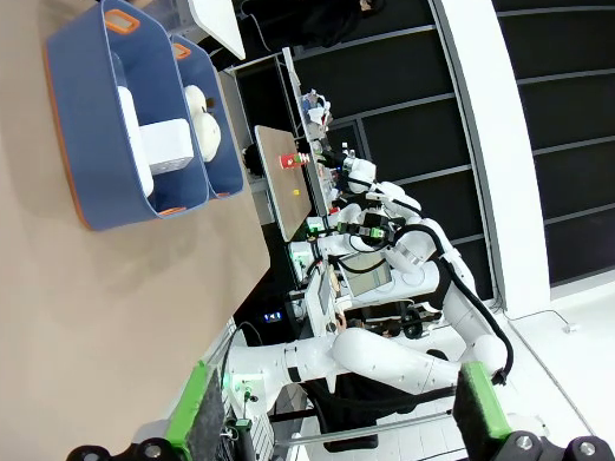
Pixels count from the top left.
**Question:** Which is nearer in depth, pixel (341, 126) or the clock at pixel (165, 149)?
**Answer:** the clock at pixel (165, 149)

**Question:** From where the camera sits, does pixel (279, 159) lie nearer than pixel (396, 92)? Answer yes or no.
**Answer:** yes

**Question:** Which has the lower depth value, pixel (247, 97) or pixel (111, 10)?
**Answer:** pixel (111, 10)

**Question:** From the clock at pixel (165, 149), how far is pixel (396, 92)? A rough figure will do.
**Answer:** ~4.2 m

